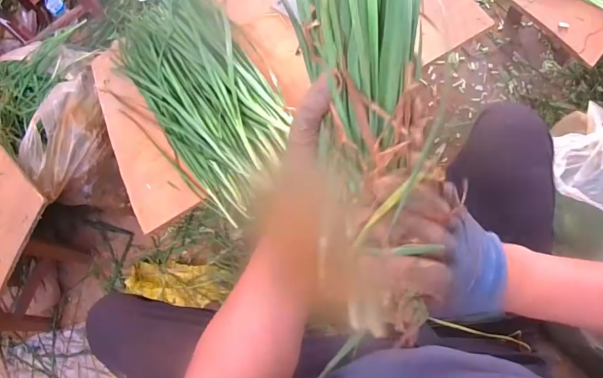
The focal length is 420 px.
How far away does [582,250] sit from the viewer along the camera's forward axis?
1.859 feet

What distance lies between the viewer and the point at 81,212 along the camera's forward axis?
42.64 inches

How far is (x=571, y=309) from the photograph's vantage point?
30.8 cm

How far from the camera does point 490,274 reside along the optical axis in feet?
1.010

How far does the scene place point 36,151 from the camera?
2.535 ft

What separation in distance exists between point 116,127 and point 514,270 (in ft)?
2.151

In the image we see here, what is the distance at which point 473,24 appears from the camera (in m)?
0.611

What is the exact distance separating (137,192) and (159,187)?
0.045 m

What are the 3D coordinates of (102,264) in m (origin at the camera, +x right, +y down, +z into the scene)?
(-0.561, 0.226, 1.072)

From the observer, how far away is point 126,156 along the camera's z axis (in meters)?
0.666

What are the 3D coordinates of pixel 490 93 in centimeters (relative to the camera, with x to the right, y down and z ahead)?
(49.6, -24.2, 99.2)

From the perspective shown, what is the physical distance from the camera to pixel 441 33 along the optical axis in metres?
0.618

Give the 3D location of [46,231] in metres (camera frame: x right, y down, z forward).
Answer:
(-0.777, 0.153, 1.095)

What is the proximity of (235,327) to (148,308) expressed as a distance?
0.989 ft

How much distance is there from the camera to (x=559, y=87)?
934 millimetres
